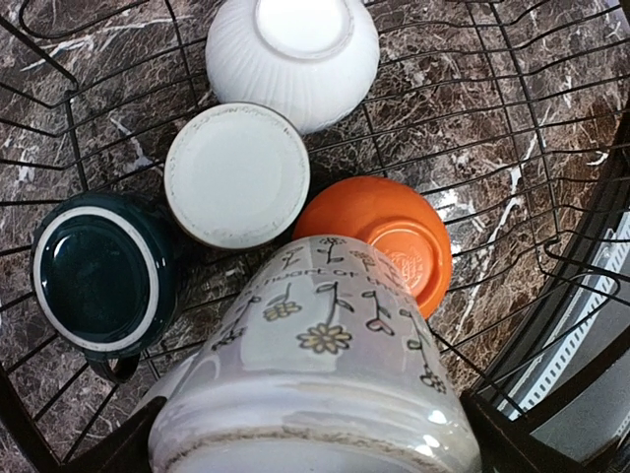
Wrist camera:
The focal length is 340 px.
Would you say pixel (375, 47) is behind pixel (33, 350), depth-wise, from the camera's view? (yes/no)
Answer:
No
Estimate depth: pixel (143, 217).
Answer:
139 mm
What's the range from the camera to pixel (150, 323)?
Answer:
137 mm
Which is nearer to the camera, would you say: pixel (313, 244) or pixel (477, 430)?
Answer:
Pixel (477, 430)
Depth of pixel (157, 436) from the viewer?
Answer:
66 mm
distance from pixel (150, 323) to pixel (143, 217)?
Answer:
48 mm
